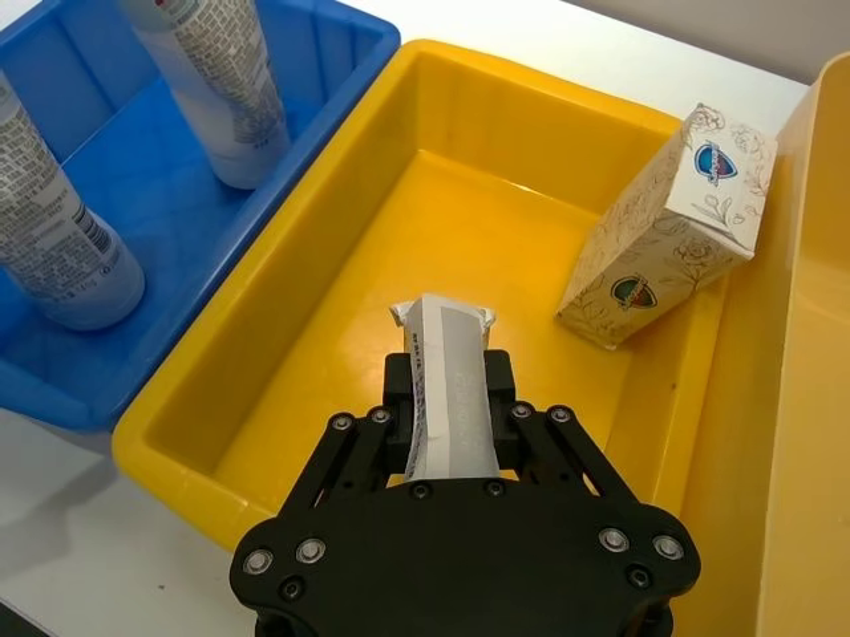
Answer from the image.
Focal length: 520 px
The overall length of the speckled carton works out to 11.1cm.
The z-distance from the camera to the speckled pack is 14.5cm.
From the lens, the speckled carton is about 18.1cm away.
